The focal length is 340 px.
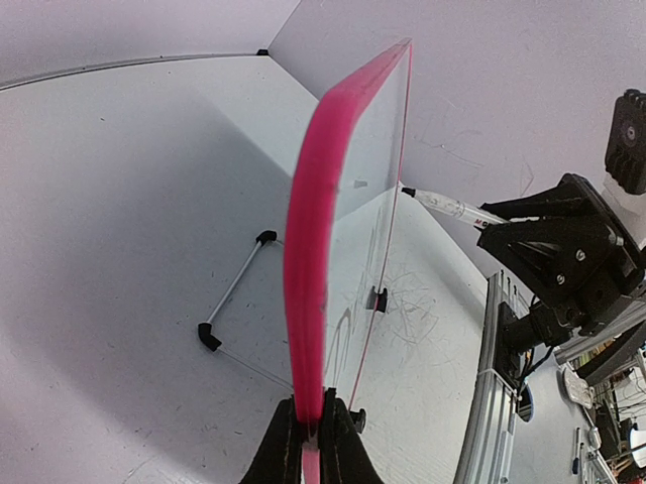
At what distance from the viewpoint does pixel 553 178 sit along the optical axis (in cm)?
57.4

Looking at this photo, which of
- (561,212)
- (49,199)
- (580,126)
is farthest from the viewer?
(580,126)

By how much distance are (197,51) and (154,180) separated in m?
0.378

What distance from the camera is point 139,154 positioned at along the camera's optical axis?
1.138 feet

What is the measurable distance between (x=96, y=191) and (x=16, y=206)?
8.4 centimetres

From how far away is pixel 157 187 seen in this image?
340 mm

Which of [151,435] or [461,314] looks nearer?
[151,435]

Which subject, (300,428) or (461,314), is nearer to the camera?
(300,428)

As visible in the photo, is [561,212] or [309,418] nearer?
[309,418]

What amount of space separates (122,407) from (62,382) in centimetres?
5.0

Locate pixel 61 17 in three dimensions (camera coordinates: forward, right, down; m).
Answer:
(0.296, -0.327, -0.281)

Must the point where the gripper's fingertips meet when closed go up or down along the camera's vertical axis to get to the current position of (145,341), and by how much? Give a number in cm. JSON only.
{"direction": "down", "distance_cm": 3.4}

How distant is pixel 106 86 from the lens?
371 mm

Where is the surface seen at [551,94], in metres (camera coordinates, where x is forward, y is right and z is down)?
(0.512, 0.454, -0.271)

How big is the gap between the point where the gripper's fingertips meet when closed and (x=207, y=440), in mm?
191

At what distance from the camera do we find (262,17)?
0.629 meters

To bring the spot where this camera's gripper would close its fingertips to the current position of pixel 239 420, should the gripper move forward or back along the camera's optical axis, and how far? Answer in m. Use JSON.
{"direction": "forward", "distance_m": 0.159}

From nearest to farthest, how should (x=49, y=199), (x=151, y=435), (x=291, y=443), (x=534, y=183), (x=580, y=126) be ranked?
1. (x=291, y=443)
2. (x=151, y=435)
3. (x=49, y=199)
4. (x=580, y=126)
5. (x=534, y=183)

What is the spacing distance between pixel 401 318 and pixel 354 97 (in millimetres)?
425

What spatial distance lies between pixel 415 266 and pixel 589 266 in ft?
1.283

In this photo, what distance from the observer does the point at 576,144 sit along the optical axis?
0.523 meters

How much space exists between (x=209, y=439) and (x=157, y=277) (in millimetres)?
146

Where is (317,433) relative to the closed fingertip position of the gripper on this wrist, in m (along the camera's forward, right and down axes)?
(-0.015, 0.000, -0.001)

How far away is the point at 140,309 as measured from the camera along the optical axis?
0.259 m

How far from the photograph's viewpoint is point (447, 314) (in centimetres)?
52.5

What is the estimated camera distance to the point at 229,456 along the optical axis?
22.9 cm

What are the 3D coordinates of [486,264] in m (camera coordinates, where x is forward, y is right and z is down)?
(0.706, 0.385, 0.065)
